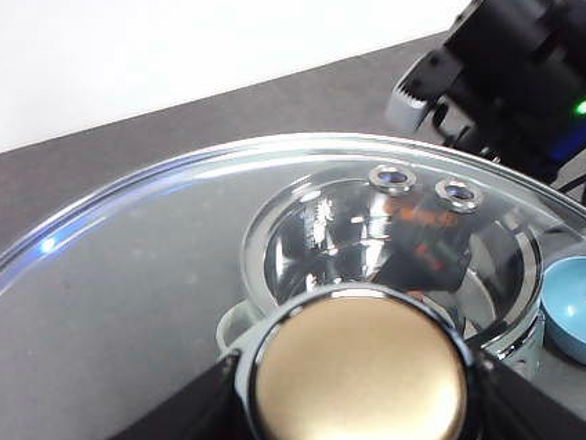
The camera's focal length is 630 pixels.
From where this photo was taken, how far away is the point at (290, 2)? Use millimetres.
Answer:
about 924 millimetres
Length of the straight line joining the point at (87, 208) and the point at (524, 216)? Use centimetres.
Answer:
about 13.5 centimetres
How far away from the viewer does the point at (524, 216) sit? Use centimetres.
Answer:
about 20.0 centimetres
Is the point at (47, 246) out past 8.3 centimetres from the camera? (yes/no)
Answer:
yes
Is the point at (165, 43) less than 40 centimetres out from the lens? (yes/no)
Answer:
no
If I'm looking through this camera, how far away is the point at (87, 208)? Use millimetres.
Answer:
about 190 millimetres
